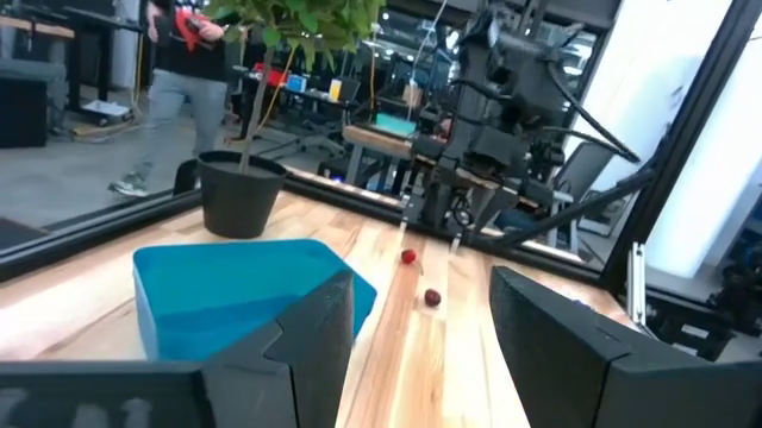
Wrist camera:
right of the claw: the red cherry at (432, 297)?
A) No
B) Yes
B
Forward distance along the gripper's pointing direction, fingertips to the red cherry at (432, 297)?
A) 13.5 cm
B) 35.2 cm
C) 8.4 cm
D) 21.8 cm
B
